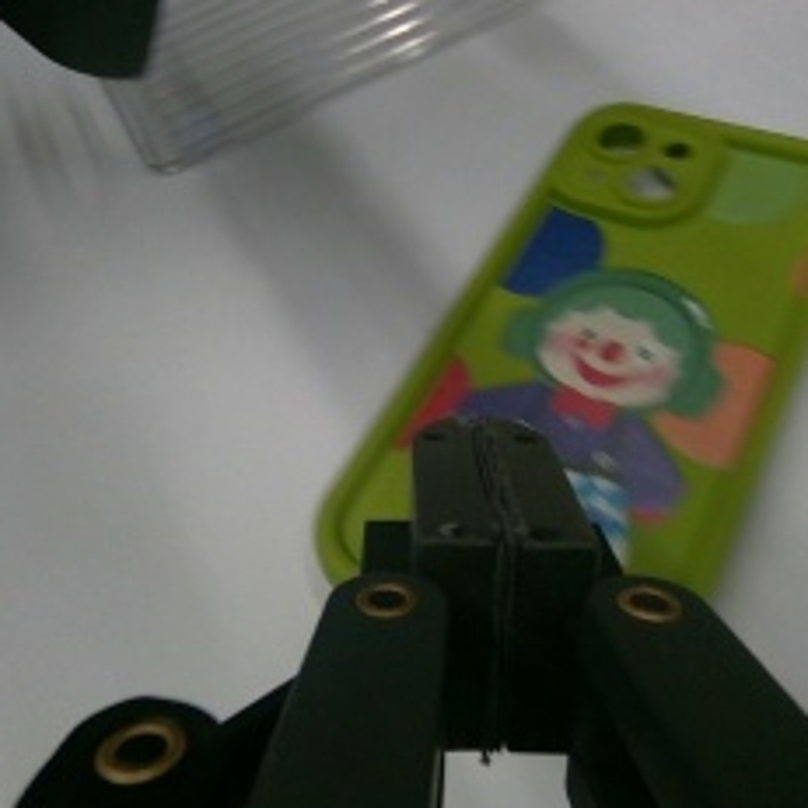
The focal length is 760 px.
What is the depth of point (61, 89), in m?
0.279
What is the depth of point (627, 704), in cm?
5.9
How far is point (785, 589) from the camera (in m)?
0.145
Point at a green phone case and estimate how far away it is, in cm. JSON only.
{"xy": [627, 330], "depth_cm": 16.8}
